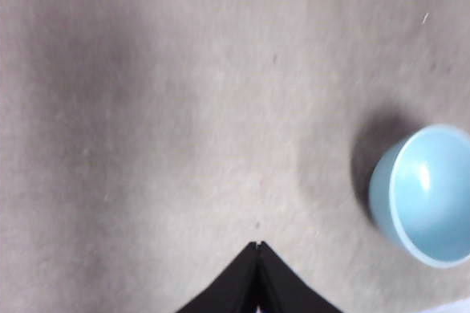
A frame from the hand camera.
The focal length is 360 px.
I need to know whether the blue bowl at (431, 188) is less than 0.14m from the hand's fingertips. Answer: no
